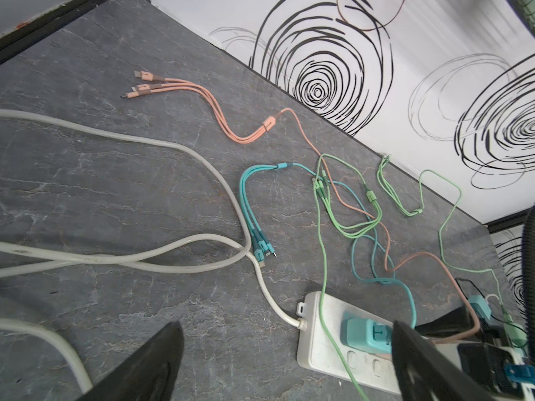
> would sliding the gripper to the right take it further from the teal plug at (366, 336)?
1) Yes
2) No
2)
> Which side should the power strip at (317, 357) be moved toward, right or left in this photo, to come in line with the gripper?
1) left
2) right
1)
